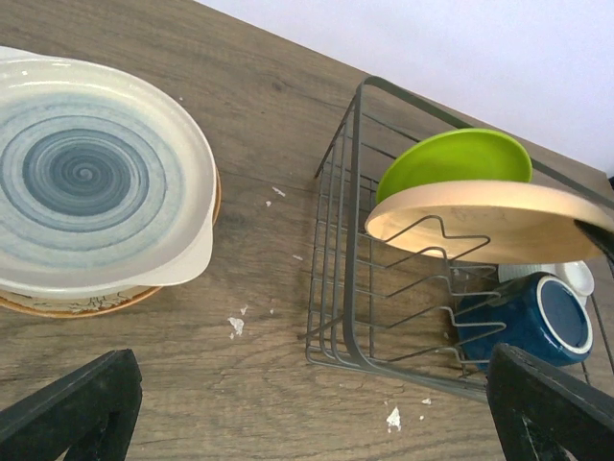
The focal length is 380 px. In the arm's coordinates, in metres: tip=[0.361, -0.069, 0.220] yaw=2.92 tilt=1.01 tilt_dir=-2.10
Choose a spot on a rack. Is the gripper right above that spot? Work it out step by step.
Rack: at (382, 314)
Where the gripper would land: (180, 414)
Error right in the image ~ 0.179 m
Error up in the image ~ 0.094 m
Image right, in the arm's axes = (cos(yaw), sin(yaw)) = (cos(2.92), sin(2.92)) = (-0.976, 0.220)
Image up, in the arm's axes = (-sin(yaw), cos(yaw)) = (-0.220, -0.976)
Move = error right * image right + error up * image up = 0.179 * (-0.976, 0.220) + 0.094 * (-0.220, -0.976) = (-0.195, -0.052) m
Goal = tip + move = (0.361, -0.069) + (-0.195, -0.052) = (0.166, -0.121) m
Distance to move = sqrt((-0.195)**2 + (-0.052)**2) = 0.202 m
Lined up (within 0.02 m)? 0.202 >= 0.02, so no
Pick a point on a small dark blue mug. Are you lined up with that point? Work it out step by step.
Small dark blue mug: at (544, 317)
Where the gripper would land: (180, 414)
Error right in the image ~ 0.271 m
Error up in the image ~ 0.074 m
Image right, in the arm's axes = (cos(yaw), sin(yaw)) = (cos(2.92), sin(2.92)) = (-0.976, 0.220)
Image up, in the arm's axes = (-sin(yaw), cos(yaw)) = (-0.220, -0.976)
Move = error right * image right + error up * image up = 0.271 * (-0.976, 0.220) + 0.074 * (-0.220, -0.976) = (-0.281, -0.013) m
Goal = tip + move = (0.361, -0.069) + (-0.281, -0.013) = (0.080, -0.082) m
Distance to move = sqrt((-0.281)**2 + (-0.013)**2) = 0.281 m
Lined up (within 0.02 m)? 0.281 >= 0.02, so no
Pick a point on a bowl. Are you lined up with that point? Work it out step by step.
Bowl: at (463, 154)
Where the gripper would land: (180, 414)
Error right in the image ~ 0.206 m
Error up in the image ~ 0.221 m
Image right, in the arm's axes = (cos(yaw), sin(yaw)) = (cos(2.92), sin(2.92)) = (-0.976, 0.220)
Image up, in the arm's axes = (-sin(yaw), cos(yaw)) = (-0.220, -0.976)
Move = error right * image right + error up * image up = 0.206 * (-0.976, 0.220) + 0.221 * (-0.220, -0.976) = (-0.250, -0.170) m
Goal = tip + move = (0.361, -0.069) + (-0.250, -0.170) = (0.111, -0.239) m
Distance to move = sqrt((-0.250)**2 + (-0.170)**2) = 0.302 m
Lined up (within 0.02 m)? 0.302 >= 0.02, so no
